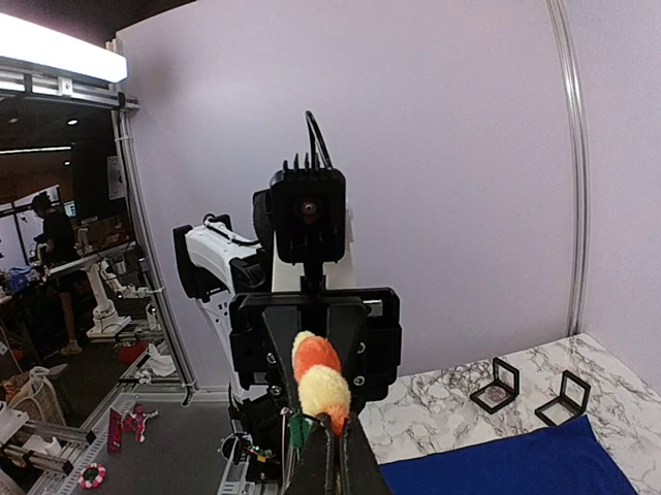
Query: depth from camera for the shirt at (517, 464)
Give it in inches. Roughly is fine.
Result: 17 inches.
Query: Camera distance of the brooch at (92, 475) (inches)? Roughly is fine.
Result: 20 inches.
Query: In this picture, how far from the camera is the spot at pixel (473, 302) (inches)? Roughly is fine.
Result: 30 inches.
Query: How far into the scene is the spot at pixel (251, 428), counting from the camera (inches)? Roughly is fine.
Result: 22 inches.
